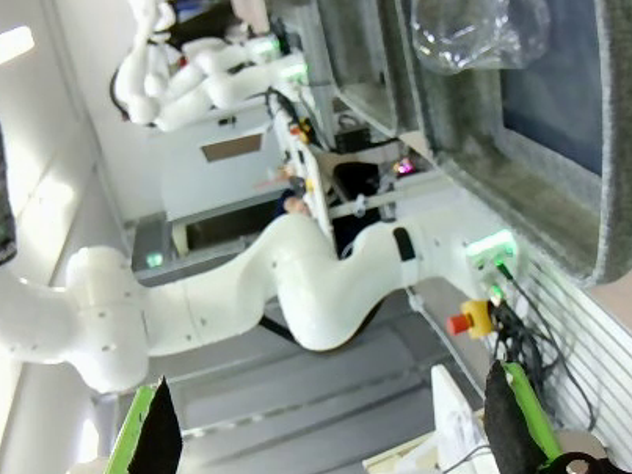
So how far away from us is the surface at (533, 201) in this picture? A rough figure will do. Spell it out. Forty-seven centimetres.
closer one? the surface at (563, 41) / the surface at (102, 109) The surface at (563, 41).
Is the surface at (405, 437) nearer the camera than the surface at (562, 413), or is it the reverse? The surface at (562, 413).
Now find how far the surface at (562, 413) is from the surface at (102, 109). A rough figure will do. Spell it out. Five hundred ninety-eight centimetres.
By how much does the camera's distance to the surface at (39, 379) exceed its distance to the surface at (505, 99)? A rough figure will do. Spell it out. Two hundred sixty centimetres.
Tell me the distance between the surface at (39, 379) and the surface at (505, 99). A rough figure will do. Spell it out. Three hundred thirty-four centimetres.
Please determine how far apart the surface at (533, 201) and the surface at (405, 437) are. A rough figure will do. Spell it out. Three hundred sixty-seven centimetres.
